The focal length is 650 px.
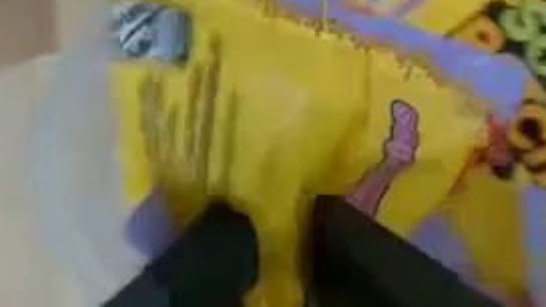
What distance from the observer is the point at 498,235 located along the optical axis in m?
0.122

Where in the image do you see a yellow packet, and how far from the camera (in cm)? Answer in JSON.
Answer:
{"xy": [257, 117], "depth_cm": 9.4}

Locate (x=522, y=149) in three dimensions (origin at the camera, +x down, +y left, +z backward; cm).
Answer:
(-0.1, -4.5, -12.3)

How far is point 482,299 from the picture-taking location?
71 millimetres

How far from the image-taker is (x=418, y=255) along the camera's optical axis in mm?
82

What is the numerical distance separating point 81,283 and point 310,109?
0.165 m

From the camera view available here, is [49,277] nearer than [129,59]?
No

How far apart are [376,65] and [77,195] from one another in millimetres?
158

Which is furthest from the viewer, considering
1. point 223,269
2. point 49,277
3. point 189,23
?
point 49,277

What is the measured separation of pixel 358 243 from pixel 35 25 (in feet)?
0.659

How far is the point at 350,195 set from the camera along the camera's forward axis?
0.109m

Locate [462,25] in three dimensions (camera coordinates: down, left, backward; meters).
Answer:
(-0.025, -0.036, -0.127)

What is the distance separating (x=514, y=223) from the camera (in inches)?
4.79

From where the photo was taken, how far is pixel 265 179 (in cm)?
9.4

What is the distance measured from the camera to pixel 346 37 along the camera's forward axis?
0.108 m

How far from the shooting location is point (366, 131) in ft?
0.344

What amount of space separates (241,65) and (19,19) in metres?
0.186
